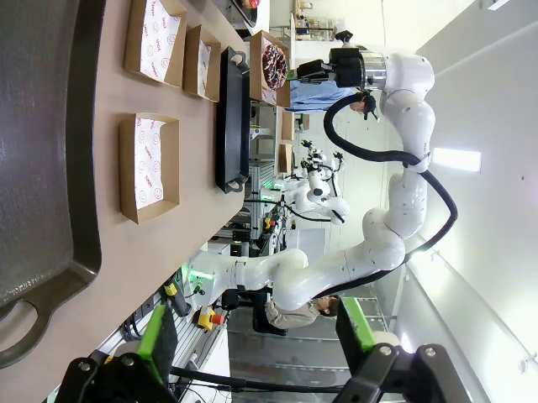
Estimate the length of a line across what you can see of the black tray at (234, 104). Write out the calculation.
Real size ~ 40.0 cm
Edges: (231, 191), (234, 51)
Apparent size = sqrt((234 - 231)**2 + (191 - 51)**2) = 140 px
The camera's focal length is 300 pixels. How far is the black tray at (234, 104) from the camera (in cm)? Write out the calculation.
Depth = focal length * real size / apparent size = 300 * 40.0 / 140 = 85.7 cm
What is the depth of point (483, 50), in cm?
194.6
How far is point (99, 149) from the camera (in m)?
0.327
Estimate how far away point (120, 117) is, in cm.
36.7
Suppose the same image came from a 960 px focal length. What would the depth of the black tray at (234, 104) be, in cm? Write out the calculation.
Depth = focal length * real size / apparent size = 960 * 40.0 / 140 = 274.3 cm
